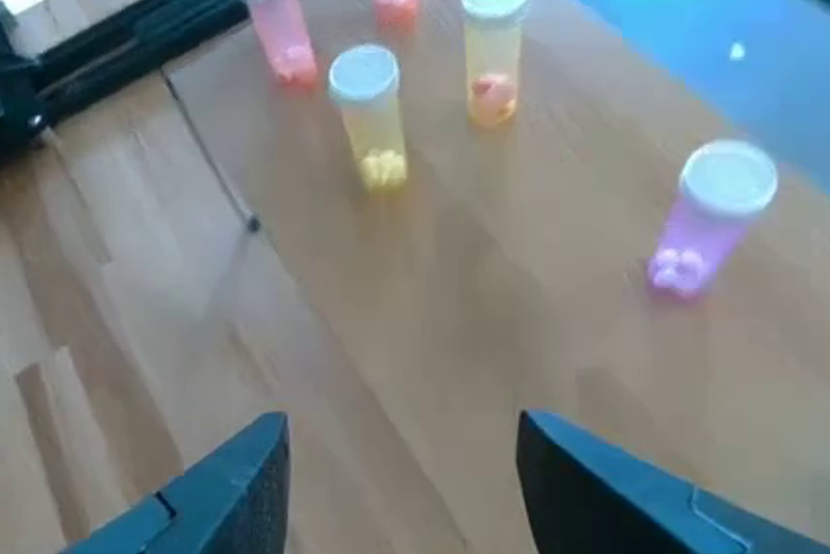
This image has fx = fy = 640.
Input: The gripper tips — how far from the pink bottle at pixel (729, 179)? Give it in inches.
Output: 5.8 in
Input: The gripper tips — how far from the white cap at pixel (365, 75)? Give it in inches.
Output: 6.8 in
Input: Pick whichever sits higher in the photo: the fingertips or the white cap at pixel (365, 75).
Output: the white cap at pixel (365, 75)
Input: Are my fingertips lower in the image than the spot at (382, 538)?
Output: no
